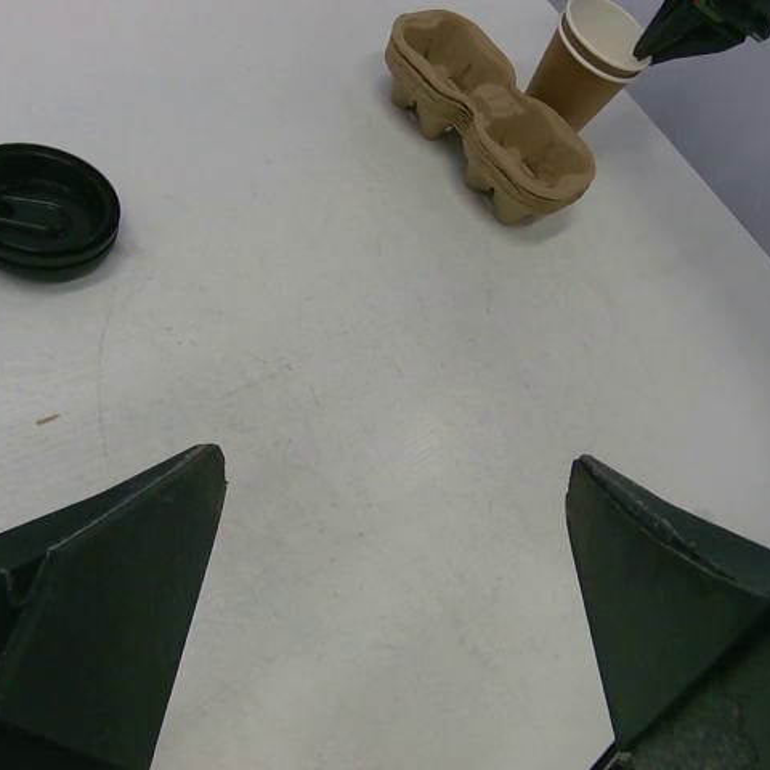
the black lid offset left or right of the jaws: 234mm left
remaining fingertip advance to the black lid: 248mm
